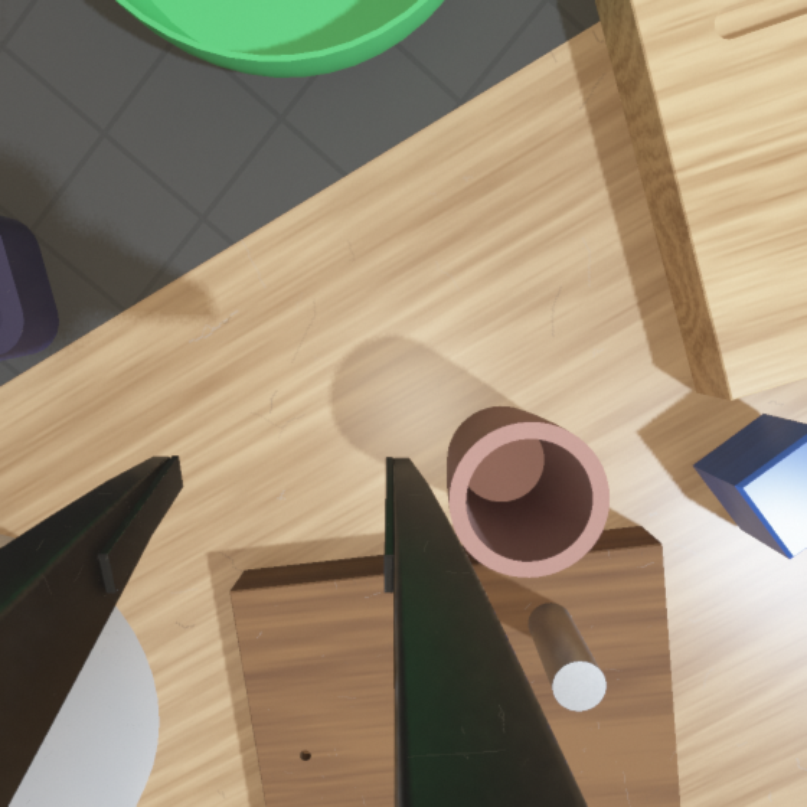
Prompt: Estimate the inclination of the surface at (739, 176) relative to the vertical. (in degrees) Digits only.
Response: 90

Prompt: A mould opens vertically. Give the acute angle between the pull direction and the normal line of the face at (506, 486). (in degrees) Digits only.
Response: 0

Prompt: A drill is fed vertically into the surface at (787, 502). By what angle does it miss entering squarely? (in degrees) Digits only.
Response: 0

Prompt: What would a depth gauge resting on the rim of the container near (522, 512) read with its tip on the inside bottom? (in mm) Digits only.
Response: 49

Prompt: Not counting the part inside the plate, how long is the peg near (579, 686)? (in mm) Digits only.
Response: 35

